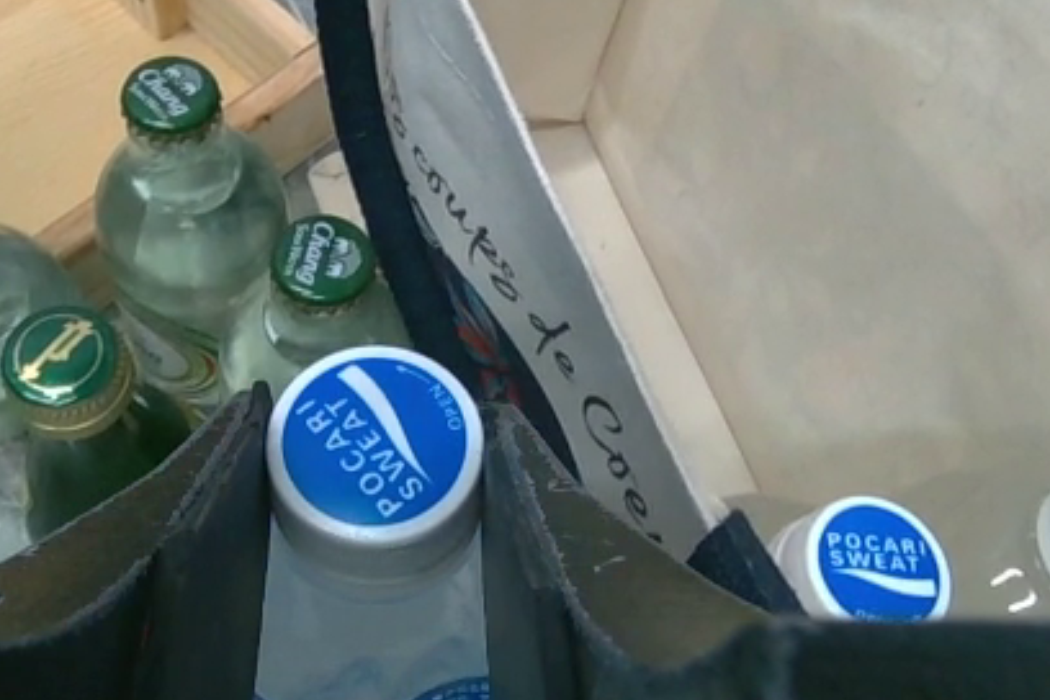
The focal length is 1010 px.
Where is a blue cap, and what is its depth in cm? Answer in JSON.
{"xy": [371, 436], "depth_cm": 13.1}
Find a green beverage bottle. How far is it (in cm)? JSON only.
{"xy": [189, 194], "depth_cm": 29.9}
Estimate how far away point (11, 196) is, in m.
0.444
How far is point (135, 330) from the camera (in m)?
0.355
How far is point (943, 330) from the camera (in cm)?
31.6
